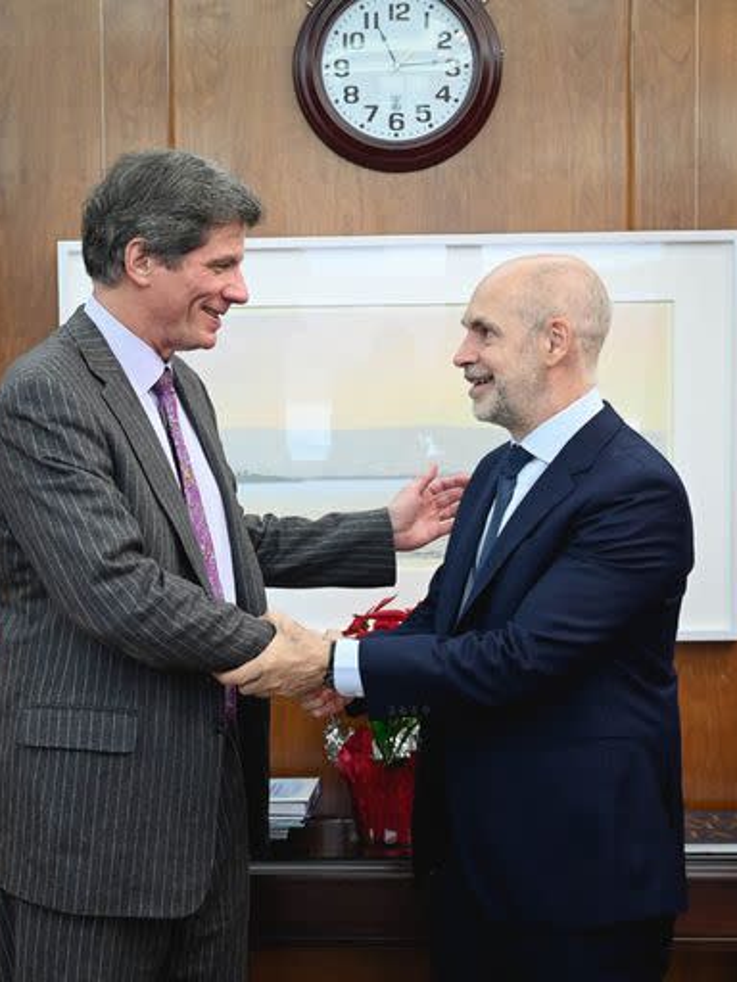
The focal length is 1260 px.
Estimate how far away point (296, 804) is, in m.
2.747
